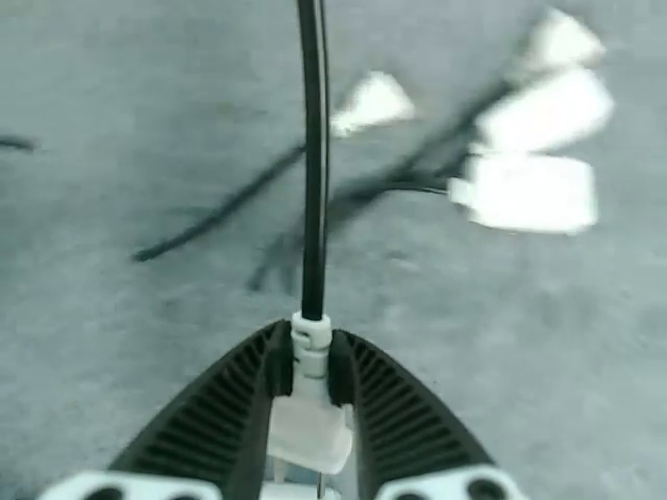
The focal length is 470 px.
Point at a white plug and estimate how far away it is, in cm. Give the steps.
Pixel: (511, 192)
Opposite edges: (521, 231), (526, 155)
Span in the image = sqrt((526 - 521)^2 + (231 - 155)^2) = 76 px
Physical span: about 3.5 cm
Distance from the camera = focal length * physical span / span in the image = 470 * 3.5 / 76 = 21.6 cm
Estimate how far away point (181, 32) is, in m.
0.272
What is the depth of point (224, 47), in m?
0.267
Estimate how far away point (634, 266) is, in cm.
21.8
